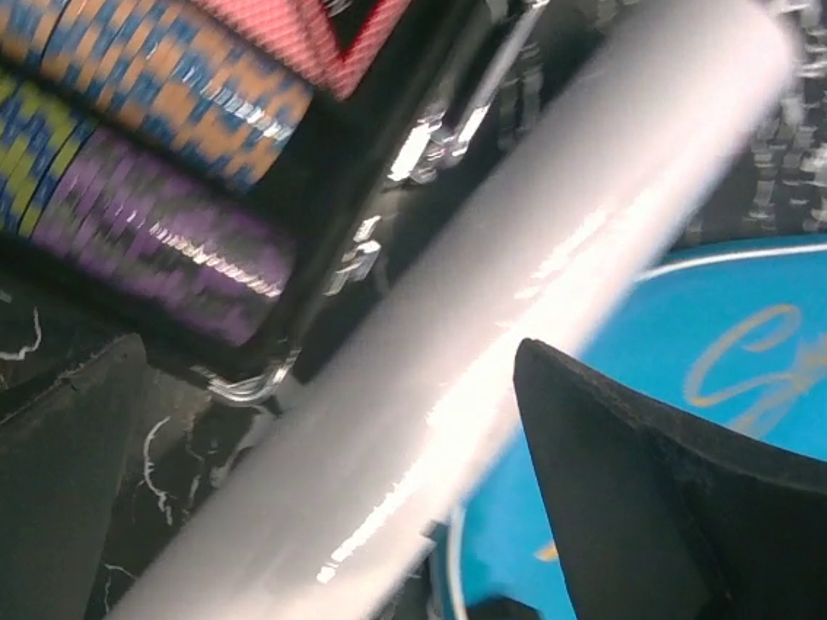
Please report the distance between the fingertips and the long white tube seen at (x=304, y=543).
About 0.074 metres

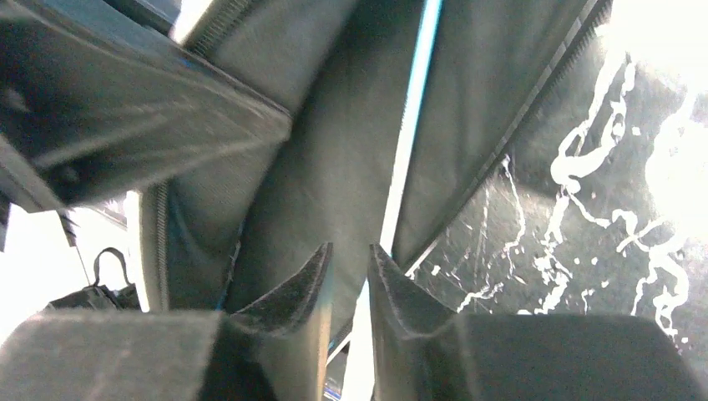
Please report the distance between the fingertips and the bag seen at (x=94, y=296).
About 0.405 metres

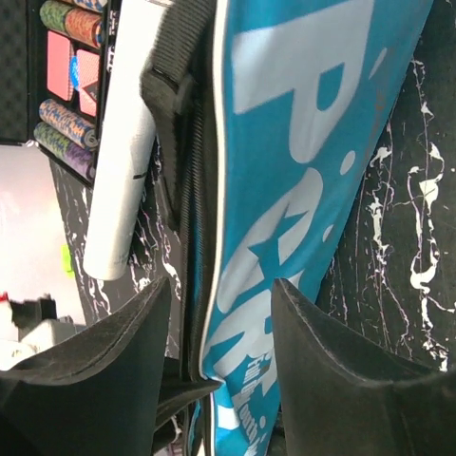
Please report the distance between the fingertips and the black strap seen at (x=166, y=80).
About 0.074 metres

